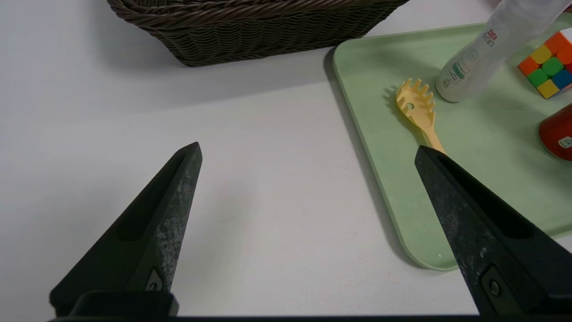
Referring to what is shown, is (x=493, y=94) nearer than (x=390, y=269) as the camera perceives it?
No

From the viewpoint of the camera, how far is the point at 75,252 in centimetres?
24.0

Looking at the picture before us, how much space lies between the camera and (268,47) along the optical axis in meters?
0.32

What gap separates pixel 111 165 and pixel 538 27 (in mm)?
391

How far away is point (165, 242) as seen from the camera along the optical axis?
8.4 centimetres

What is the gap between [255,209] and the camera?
0.27 m

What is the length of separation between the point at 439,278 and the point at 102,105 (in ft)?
1.21

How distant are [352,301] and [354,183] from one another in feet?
0.35

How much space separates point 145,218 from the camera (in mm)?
82

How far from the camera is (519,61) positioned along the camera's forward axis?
369 mm

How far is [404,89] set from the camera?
12.61 inches

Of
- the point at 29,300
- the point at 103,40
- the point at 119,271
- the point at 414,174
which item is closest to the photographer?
the point at 119,271

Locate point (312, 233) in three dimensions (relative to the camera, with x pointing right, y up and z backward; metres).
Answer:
(0.024, -0.065, -0.264)

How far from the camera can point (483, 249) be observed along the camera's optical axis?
0.08 meters

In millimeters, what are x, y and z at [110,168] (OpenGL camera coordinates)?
(-166, -5, -272)

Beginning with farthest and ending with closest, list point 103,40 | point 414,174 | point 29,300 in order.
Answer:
point 103,40 → point 414,174 → point 29,300

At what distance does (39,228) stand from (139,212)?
238mm

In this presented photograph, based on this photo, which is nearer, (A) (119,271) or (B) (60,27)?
(A) (119,271)

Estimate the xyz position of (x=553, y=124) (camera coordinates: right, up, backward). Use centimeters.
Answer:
(28.9, 4.1, -30.7)

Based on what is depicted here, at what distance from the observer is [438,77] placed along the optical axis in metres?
0.33

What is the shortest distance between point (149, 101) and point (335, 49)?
0.22m

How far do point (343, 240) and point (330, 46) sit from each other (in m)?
0.23

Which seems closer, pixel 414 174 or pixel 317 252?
pixel 317 252
